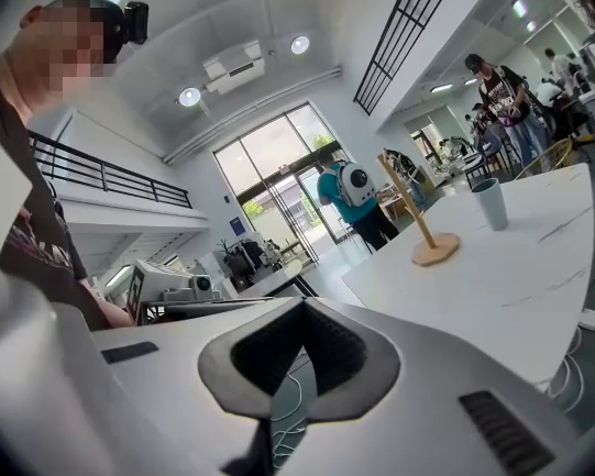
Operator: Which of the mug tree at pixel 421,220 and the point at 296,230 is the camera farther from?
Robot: the point at 296,230
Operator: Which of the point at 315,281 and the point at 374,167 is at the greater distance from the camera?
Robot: the point at 374,167
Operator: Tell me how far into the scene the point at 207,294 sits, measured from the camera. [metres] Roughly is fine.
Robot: ~0.2 meters
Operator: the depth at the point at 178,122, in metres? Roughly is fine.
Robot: ~3.5 meters
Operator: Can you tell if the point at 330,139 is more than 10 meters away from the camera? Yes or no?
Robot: no
